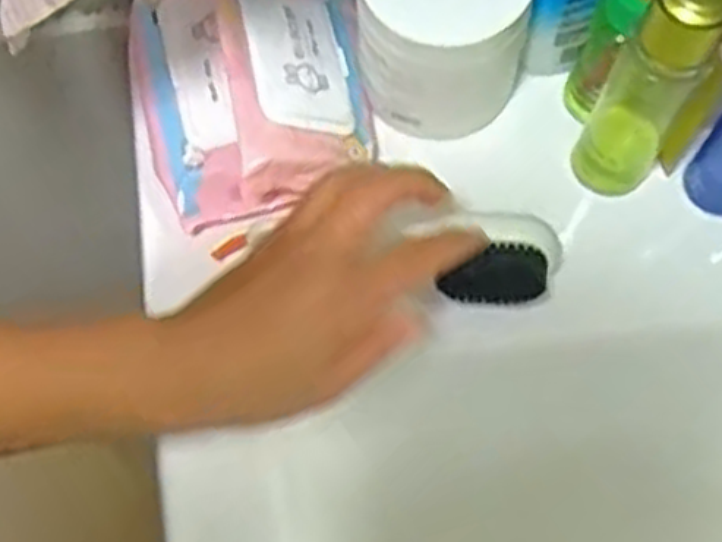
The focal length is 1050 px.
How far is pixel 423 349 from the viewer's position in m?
0.589

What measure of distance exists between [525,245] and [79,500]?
0.735m

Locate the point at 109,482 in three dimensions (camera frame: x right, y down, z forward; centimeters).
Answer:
(-26.7, 22.5, 110.5)

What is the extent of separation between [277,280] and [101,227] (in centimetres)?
47.7

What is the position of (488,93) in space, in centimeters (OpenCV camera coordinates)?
(6.9, -9.6, 57.8)

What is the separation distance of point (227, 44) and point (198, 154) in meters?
0.061

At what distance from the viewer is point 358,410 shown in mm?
585

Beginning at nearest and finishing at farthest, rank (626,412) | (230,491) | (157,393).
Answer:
(157,393), (230,491), (626,412)

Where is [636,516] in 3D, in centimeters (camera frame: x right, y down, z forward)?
(16.3, 14.6, 62.5)

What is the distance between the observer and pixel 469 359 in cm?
59.8

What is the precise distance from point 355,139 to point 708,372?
9.53 inches

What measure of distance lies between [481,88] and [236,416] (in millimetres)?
225

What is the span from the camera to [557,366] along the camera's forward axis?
606mm

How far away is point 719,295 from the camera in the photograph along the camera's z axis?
2.486 feet

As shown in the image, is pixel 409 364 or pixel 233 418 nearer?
pixel 233 418

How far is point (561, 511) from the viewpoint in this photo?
0.623 meters

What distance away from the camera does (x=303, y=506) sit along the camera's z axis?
581mm

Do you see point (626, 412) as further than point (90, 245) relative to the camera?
No

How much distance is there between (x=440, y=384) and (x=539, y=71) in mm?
188

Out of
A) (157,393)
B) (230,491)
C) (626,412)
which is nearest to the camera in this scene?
(157,393)

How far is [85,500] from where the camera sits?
1.113m

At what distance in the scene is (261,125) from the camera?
0.542 meters

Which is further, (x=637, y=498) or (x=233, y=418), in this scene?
(x=637, y=498)
